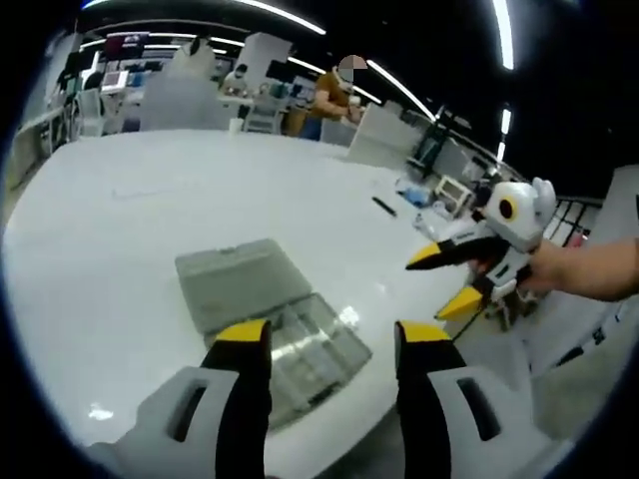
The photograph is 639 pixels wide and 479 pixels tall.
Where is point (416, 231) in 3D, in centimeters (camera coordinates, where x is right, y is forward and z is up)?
(31.7, 72.2, 0.6)

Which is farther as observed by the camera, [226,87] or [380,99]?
[380,99]

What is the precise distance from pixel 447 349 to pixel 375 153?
1.377 m

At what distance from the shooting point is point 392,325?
33.2 cm

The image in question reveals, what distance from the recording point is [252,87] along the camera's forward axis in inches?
112.93

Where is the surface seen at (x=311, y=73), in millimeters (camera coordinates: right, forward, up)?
(-352, 3311, 3134)

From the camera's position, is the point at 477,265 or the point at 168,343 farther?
the point at 477,265

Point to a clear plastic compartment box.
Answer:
[318, 350]

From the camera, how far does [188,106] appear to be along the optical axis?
0.776 m

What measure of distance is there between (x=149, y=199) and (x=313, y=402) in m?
0.483

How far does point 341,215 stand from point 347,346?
40.5 cm

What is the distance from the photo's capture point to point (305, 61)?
10.081 feet

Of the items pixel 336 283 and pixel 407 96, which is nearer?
pixel 336 283

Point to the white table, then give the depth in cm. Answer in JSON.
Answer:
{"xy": [150, 200], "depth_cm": 33.7}

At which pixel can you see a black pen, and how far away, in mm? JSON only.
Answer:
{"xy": [383, 207], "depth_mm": 756}

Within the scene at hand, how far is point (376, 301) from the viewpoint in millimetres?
370

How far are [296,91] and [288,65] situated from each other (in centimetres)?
58.0

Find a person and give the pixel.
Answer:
[330,95]

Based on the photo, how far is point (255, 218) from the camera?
433 mm

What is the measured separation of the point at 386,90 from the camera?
3943 mm

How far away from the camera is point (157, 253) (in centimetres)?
25.8
